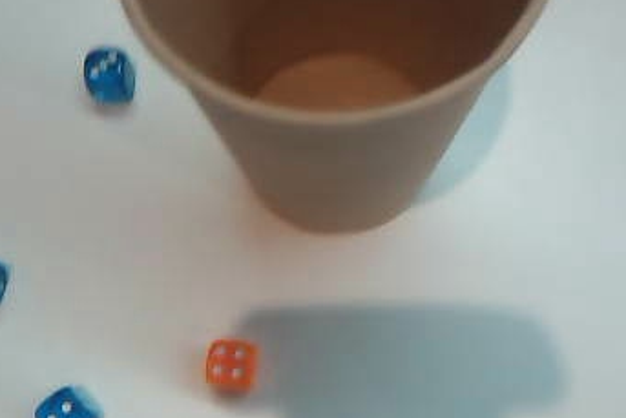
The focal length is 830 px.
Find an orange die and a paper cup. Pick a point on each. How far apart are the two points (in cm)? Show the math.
Orange die: at (232, 364), depth ~ 20.6 cm
Paper cup: at (336, 2), depth ~ 20.9 cm
Gap across the image ~ 9.4 cm
Depth gap = 20.9 - 20.6 = 0.3 cm
Distance = sqrt(gap across the image**2 + depth gap**2) = sqrt(9.4**2 + 0.3**2) = 9.4 cm
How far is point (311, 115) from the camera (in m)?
0.133
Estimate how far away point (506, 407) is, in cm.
20.8
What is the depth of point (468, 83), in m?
0.131
